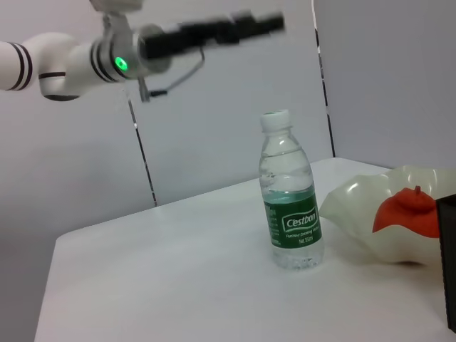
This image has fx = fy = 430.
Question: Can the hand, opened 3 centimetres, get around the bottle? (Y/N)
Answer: N

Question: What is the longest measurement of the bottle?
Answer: 17.7 centimetres

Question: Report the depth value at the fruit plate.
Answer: 56.1 centimetres

